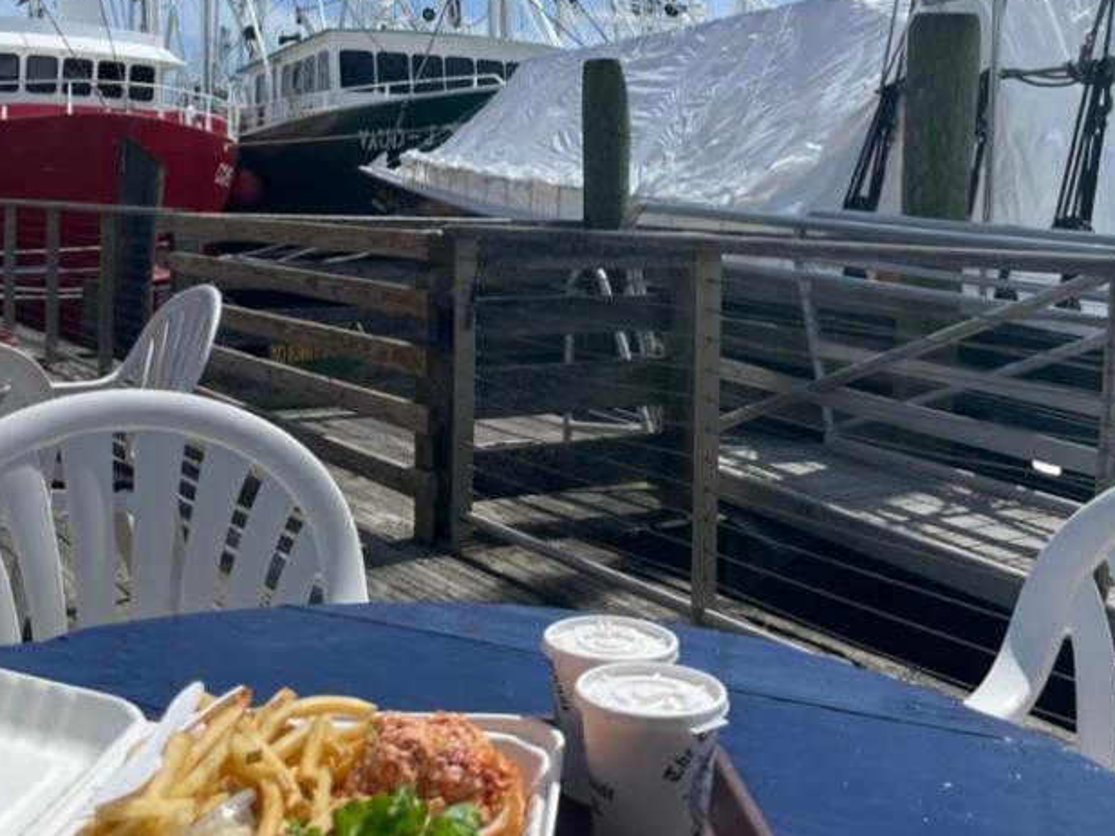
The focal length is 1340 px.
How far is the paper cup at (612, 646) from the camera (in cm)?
110.8
